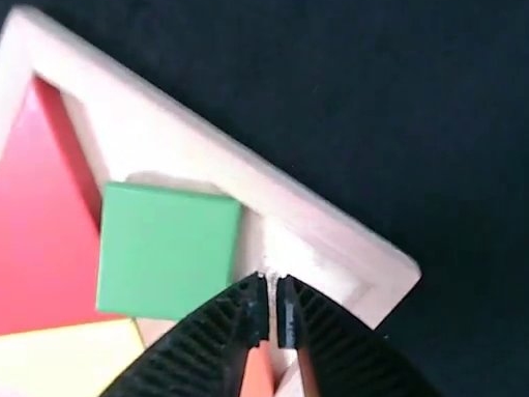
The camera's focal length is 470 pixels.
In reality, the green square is 37 mm wide.
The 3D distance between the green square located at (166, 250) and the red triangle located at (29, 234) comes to 41 mm.
